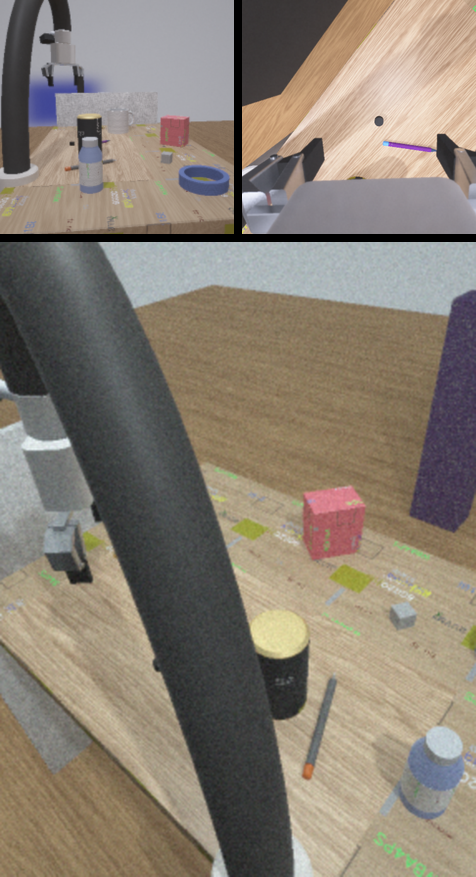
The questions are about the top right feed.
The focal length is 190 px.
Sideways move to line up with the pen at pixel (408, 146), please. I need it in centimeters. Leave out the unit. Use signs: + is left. -5.3
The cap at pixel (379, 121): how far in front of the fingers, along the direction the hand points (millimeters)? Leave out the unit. 183
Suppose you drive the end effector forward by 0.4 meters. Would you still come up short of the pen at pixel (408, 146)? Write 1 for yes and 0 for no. 0
